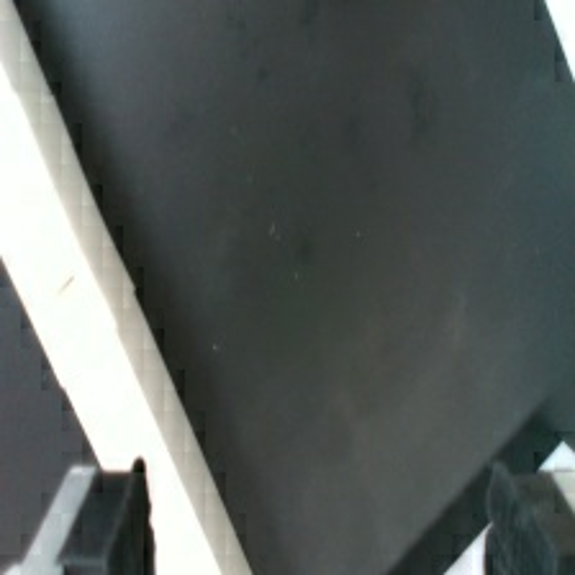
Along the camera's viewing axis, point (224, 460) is 0.183 metres out.
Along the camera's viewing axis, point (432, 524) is 0.204 metres out.
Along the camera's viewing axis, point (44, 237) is 0.130 metres out.
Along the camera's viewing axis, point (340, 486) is 0.193 metres out.
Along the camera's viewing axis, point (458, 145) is 0.180 metres out.
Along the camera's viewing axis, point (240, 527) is 0.188 metres out.
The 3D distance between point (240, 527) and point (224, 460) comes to 0.020 metres.
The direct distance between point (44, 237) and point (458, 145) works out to 0.162 metres.
